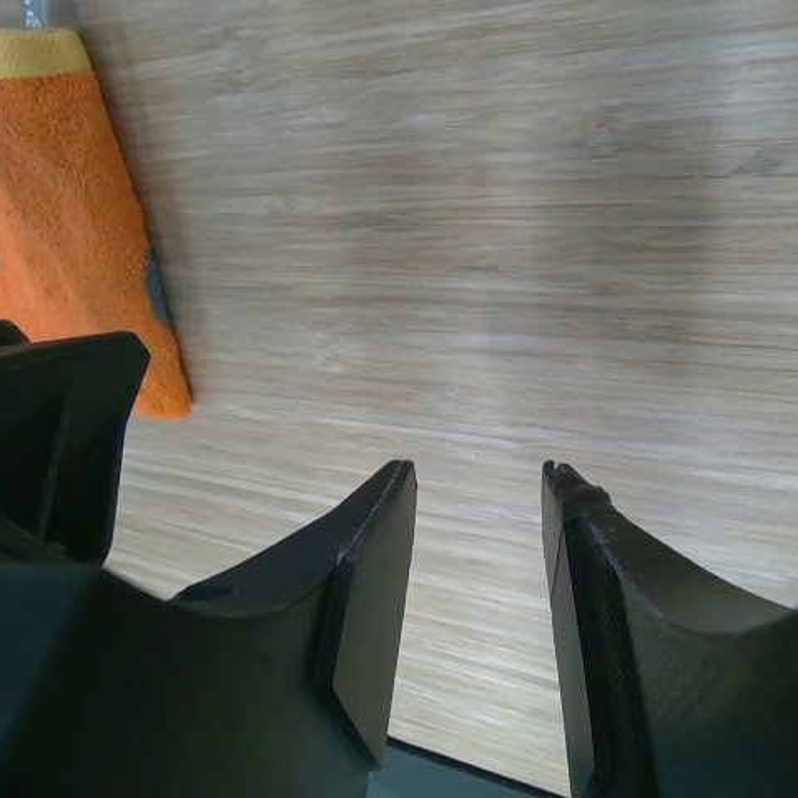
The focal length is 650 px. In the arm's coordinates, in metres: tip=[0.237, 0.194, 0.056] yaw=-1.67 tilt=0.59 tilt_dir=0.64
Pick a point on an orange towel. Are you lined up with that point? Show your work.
Orange towel: at (55, 258)
Going straight down, the gripper lands at: (543, 399)
Gap right in the image ≈ -0.164 m
Gap up in the image ≈ 0.029 m
Image right, in the arm's axes = (cos(yaw), sin(yaw)) = (cos(-1.67), sin(-1.67)) = (-0.099, -0.995)
Image up, in the arm's axes = (-sin(yaw), cos(yaw)) = (0.995, -0.099)
Move = gap right * image right + gap up * image up = -0.164 * (-0.099, -0.995) + 0.029 * (0.995, -0.099) = (0.045, 0.160) m
Goal = tip + move = (0.237, 0.194) + (0.045, 0.160) = (0.282, 0.354) m
Length of the move = sqrt(0.045^2 + 0.160^2) = 0.166 m
Lined up (within 0.02 m)? 0.166 >= 0.02, so no
